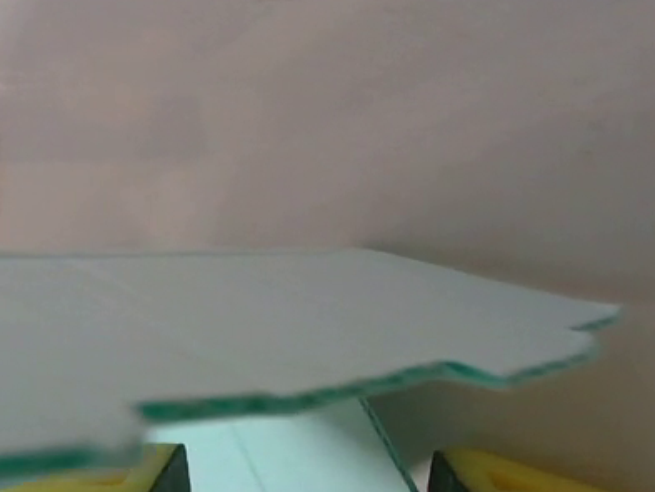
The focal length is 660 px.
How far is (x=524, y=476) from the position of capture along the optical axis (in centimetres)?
8.1

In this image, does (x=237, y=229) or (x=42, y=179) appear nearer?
(x=237, y=229)

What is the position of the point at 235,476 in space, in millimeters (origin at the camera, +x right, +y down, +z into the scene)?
(-18, 45, 127)

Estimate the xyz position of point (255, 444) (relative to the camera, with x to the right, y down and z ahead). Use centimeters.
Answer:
(-1.3, 3.7, 12.1)

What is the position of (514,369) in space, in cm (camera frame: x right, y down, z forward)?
(1.8, 1.2, 6.4)

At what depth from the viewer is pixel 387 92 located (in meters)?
0.092

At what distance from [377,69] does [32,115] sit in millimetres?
94

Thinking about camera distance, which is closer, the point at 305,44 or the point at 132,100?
the point at 305,44

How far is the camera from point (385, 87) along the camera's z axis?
9.2 centimetres

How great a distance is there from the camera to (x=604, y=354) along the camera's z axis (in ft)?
0.266

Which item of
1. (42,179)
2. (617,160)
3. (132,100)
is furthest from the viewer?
(42,179)

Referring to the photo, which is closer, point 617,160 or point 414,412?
point 617,160

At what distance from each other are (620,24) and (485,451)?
5.8 cm

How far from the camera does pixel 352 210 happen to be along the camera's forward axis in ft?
0.327

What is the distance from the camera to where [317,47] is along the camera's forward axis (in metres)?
0.098

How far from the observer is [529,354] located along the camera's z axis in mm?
69

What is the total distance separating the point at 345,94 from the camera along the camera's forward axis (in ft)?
0.317

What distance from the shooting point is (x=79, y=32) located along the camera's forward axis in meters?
0.132

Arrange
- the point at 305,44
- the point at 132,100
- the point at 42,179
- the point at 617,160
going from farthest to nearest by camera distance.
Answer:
the point at 42,179 > the point at 132,100 > the point at 305,44 > the point at 617,160

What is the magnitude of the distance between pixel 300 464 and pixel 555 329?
57mm

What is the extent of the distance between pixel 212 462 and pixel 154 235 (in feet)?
0.153

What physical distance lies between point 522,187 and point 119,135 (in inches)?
3.27
